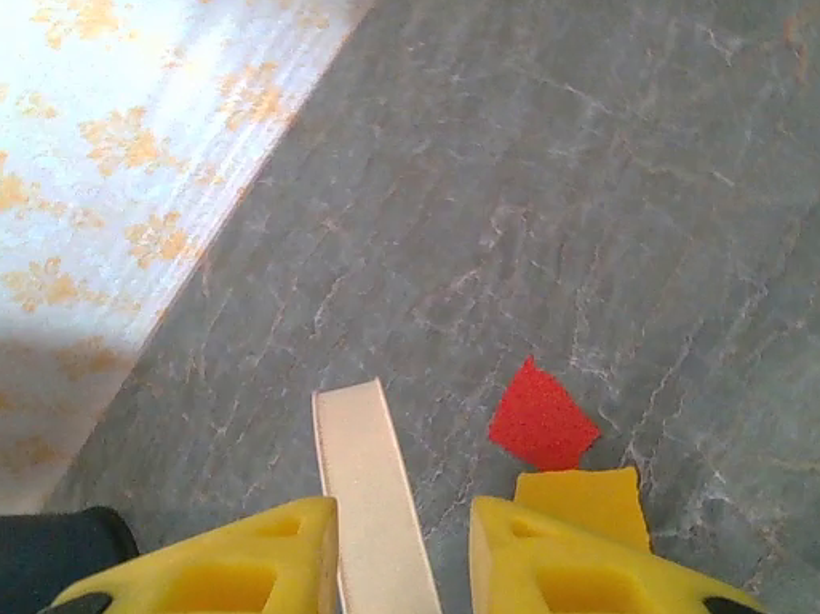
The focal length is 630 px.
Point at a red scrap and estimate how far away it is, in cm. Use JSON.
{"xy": [539, 426], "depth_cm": 27.4}
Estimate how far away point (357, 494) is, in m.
0.161
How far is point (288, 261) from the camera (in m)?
0.432
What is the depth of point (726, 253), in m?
0.236
